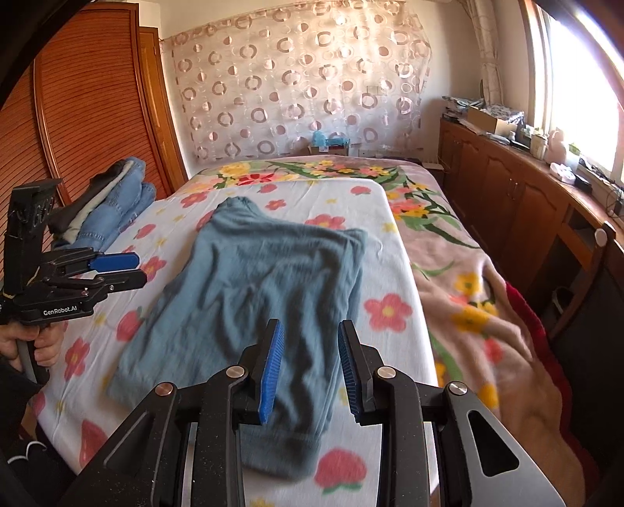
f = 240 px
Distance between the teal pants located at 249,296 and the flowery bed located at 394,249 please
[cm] Roughly 14.9 centimeters.
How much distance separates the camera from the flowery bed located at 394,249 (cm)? Roughly 24.6 centimeters.
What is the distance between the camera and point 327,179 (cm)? Roughly 36.8 centimeters.
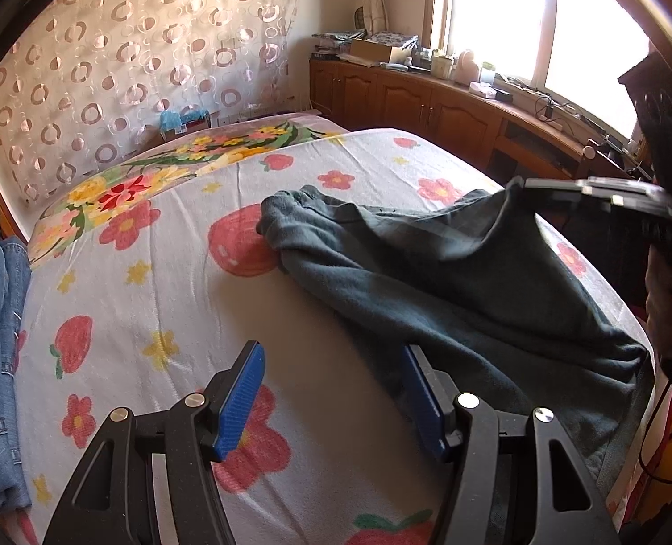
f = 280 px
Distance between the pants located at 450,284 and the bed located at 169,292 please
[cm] Roughly 16.5 centimeters.
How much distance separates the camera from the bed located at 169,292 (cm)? Roughly 14.9 centimeters.
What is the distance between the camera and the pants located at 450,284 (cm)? Roughly 14.1 centimeters.
